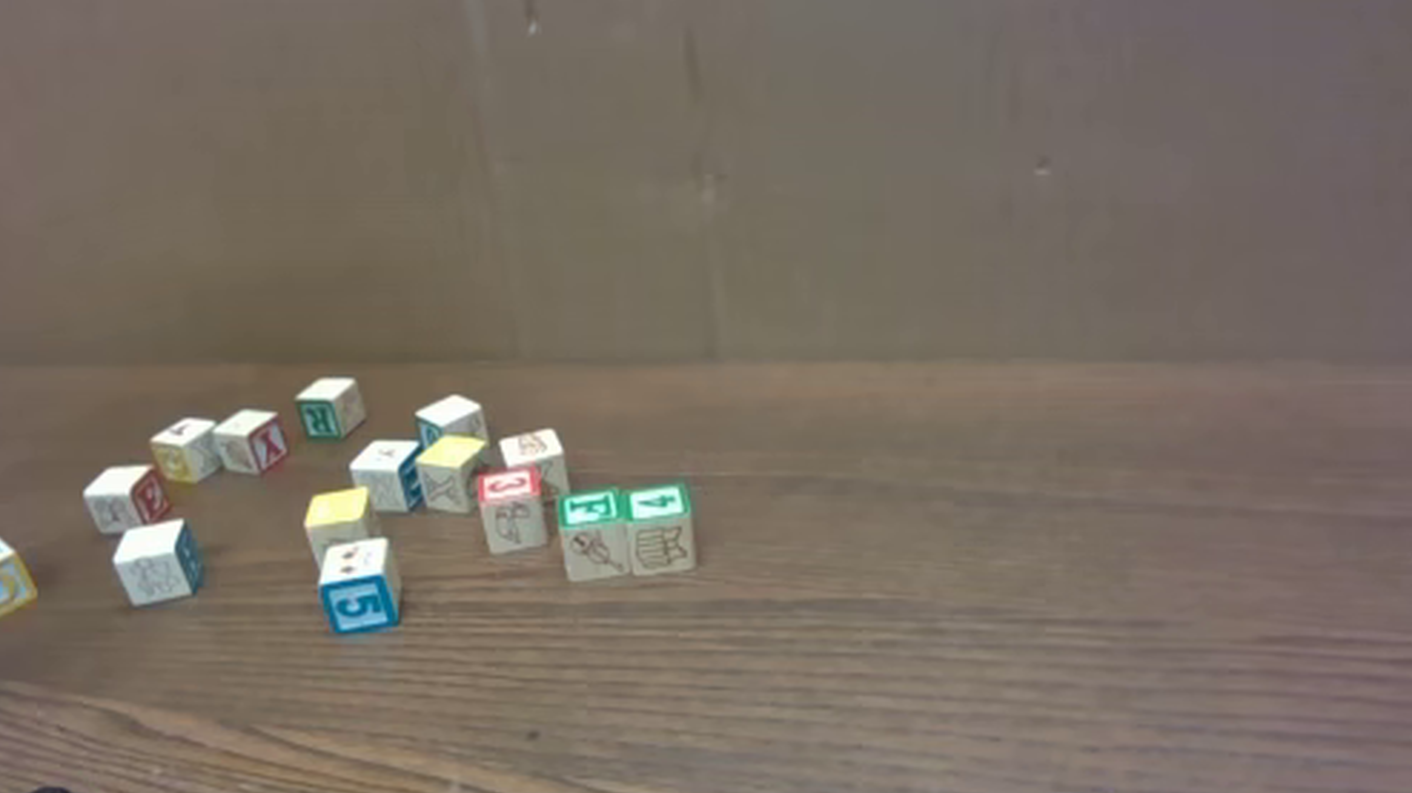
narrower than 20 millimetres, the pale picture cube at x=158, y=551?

No

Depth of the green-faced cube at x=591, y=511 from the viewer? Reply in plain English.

I'd estimate 431 millimetres.

